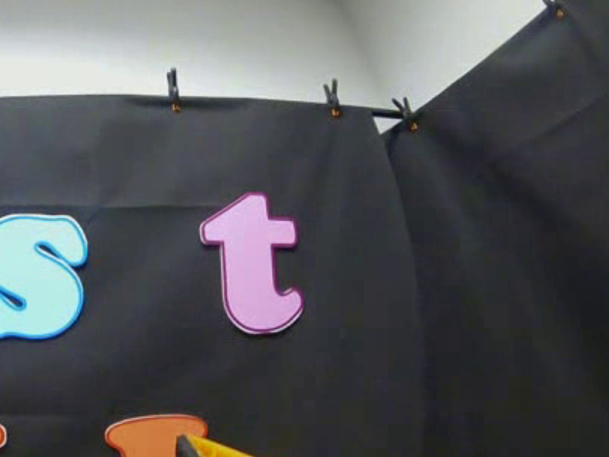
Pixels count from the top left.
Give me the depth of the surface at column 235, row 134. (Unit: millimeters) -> About 860 mm.
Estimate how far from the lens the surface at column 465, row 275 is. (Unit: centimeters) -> Depth: 86.9 cm.
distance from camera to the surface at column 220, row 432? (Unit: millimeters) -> Around 626 mm.
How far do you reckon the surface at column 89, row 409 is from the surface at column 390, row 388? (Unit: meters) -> Around 0.496 m.
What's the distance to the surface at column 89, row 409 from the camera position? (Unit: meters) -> The surface at column 89, row 409 sits about 0.547 m away.
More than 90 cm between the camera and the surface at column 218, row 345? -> No
